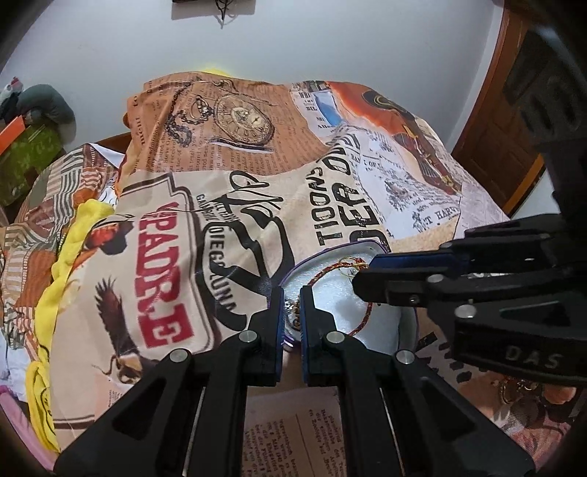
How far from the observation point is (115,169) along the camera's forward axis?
52.3cm

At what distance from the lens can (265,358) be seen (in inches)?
2.86

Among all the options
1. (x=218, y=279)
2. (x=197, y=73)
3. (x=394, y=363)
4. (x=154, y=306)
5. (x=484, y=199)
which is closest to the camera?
(x=394, y=363)

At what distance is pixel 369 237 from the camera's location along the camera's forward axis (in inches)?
8.18

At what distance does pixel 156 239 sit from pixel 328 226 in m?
0.153

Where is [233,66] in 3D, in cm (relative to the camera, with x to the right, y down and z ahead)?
(-31.8, -88.2, 89.8)

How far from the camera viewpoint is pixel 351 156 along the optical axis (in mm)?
286

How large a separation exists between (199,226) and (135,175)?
0.660 feet

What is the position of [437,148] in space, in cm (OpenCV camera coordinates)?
(35.5, -21.9, 44.4)

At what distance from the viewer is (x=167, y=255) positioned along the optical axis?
0.499 ft

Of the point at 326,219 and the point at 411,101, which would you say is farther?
the point at 411,101

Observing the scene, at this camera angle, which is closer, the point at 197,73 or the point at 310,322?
the point at 310,322

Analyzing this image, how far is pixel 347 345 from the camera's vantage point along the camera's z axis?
7.3 cm

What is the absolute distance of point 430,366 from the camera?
0.120m

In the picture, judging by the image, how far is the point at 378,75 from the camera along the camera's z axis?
109.7 centimetres

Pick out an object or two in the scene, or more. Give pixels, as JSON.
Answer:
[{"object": "wooden door", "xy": [506, 121]}, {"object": "bracelet", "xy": [323, 273]}]

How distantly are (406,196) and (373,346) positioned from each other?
7.33 inches

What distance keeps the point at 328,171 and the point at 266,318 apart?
0.634 feet
